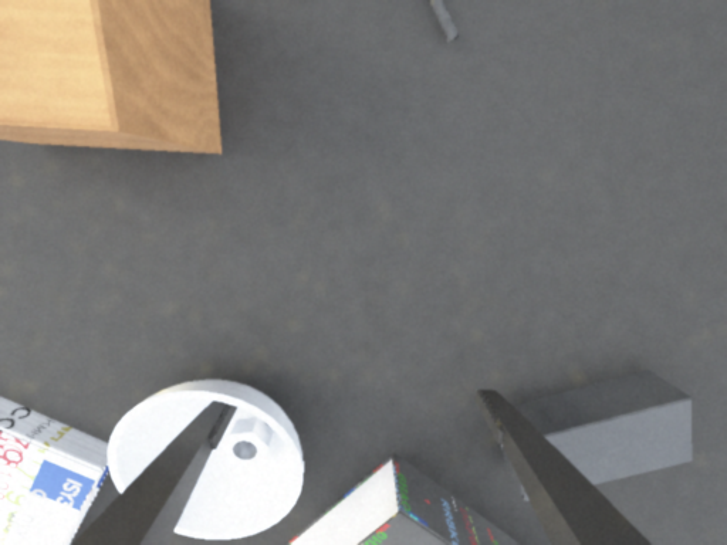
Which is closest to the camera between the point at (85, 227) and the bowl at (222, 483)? Going with the point at (85, 227).
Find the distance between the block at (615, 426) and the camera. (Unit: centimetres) Roughly 13.1 centimetres.
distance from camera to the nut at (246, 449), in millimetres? 148 millimetres, roughly.
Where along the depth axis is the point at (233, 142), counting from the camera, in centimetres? About 11.6 centimetres.
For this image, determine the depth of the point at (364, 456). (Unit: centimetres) Approximately 16.1 centimetres.
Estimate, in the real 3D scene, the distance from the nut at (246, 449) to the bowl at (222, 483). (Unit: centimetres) Estimated: 2.6 centimetres.
